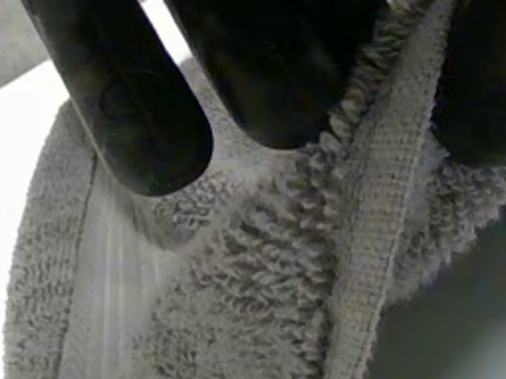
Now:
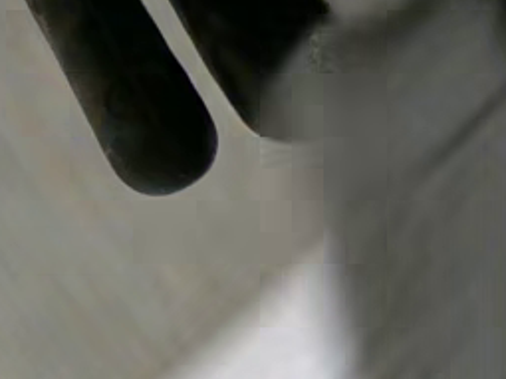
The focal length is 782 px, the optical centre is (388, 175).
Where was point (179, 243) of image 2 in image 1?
out of view
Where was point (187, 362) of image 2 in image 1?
out of view
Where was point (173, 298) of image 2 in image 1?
out of view
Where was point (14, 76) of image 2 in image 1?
out of view
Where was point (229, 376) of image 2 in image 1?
out of view
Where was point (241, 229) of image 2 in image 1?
out of view
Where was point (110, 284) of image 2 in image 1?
out of view
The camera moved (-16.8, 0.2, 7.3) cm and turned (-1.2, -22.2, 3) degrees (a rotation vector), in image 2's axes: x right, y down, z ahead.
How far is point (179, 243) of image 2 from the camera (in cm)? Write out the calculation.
In image 1: out of view, so can't triangulate
Depth by eye ≈ 54.8 cm
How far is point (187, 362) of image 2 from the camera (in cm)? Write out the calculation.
In image 1: out of view, so can't triangulate
Depth by eye ≈ 55.6 cm
